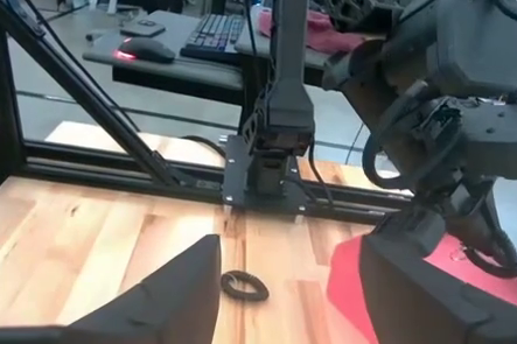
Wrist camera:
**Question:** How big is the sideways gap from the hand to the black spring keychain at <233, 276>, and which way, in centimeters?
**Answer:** 3.9 cm left, more or less.

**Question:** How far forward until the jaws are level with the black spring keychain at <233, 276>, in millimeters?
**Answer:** Looks like 282 mm.

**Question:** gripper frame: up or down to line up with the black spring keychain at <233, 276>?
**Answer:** You'd move down.

